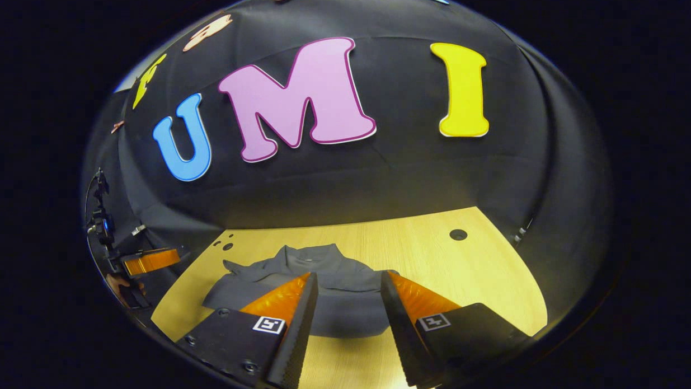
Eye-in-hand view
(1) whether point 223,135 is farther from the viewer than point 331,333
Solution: Yes
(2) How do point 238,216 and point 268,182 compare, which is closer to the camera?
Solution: Going with point 268,182.
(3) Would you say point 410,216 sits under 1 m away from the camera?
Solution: Yes
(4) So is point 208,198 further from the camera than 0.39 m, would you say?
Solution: Yes
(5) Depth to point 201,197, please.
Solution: It's roughly 0.528 m from the lens.
